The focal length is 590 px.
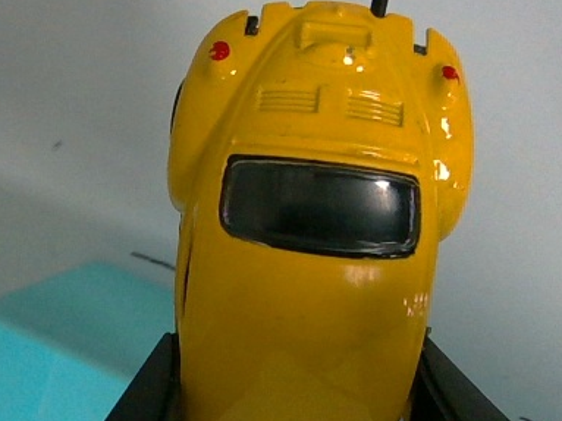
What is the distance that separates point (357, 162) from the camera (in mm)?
78

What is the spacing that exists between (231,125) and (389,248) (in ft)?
0.089

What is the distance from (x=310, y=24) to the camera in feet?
0.274

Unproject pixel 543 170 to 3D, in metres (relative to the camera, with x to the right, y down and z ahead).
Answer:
(0.117, -0.018, 0.274)

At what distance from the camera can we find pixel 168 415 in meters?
0.072

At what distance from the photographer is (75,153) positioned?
0.290m

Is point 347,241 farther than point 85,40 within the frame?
No

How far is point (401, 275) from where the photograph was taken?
0.263 feet

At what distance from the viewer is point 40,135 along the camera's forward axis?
0.952 feet

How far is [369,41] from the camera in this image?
84 millimetres

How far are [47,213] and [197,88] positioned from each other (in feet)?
0.791

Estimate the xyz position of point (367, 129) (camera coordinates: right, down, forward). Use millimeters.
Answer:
(11, -11, 79)

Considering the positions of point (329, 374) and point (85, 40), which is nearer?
point (329, 374)

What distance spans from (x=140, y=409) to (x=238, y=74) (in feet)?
0.156

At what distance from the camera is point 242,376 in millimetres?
82

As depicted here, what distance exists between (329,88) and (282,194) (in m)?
0.016

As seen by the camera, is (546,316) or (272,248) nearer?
(272,248)
